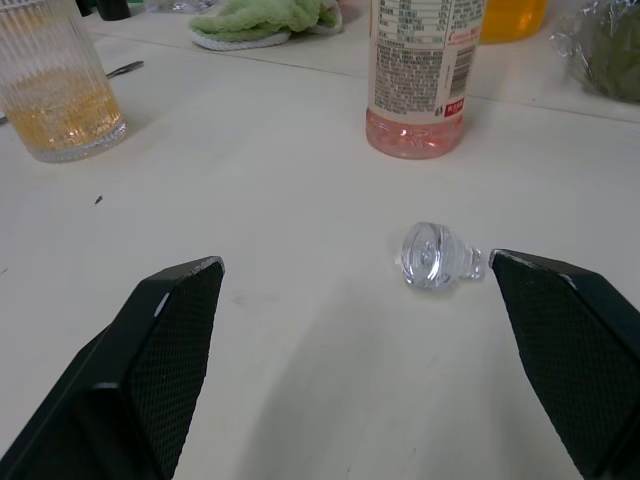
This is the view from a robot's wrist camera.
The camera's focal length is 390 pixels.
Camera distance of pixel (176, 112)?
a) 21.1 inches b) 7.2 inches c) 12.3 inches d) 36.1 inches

c)

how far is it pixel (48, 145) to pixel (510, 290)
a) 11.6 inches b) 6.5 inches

a)

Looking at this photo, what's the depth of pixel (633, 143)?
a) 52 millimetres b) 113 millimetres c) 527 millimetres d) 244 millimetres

d)

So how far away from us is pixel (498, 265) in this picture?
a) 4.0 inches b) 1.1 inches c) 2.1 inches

a)

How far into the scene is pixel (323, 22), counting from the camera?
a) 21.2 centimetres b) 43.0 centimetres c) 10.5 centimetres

b)

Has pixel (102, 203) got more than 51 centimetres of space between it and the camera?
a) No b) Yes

a)

